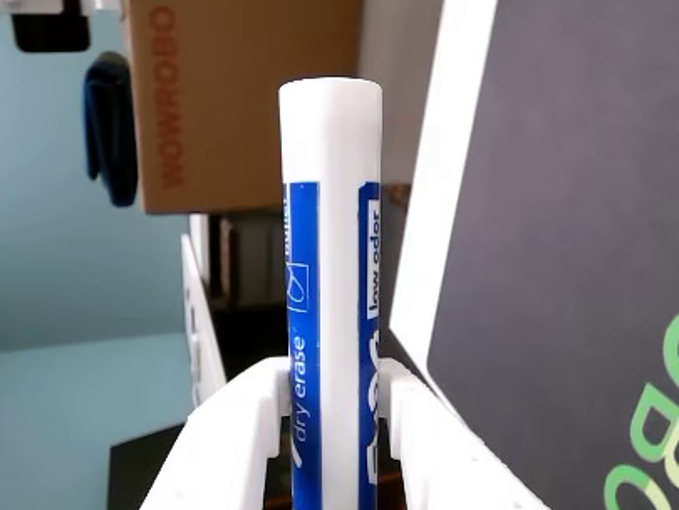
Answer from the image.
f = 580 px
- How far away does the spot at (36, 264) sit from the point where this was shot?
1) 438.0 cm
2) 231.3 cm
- 2) 231.3 cm
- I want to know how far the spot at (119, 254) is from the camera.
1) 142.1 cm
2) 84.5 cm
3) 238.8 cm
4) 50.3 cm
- 3) 238.8 cm
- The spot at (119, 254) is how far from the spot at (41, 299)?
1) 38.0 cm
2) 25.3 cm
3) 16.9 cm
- 1) 38.0 cm
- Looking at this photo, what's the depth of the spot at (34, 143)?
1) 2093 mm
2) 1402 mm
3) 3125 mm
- 1) 2093 mm
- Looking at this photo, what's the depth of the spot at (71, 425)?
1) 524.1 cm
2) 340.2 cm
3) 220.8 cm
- 3) 220.8 cm
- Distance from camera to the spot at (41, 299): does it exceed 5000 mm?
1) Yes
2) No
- 2) No
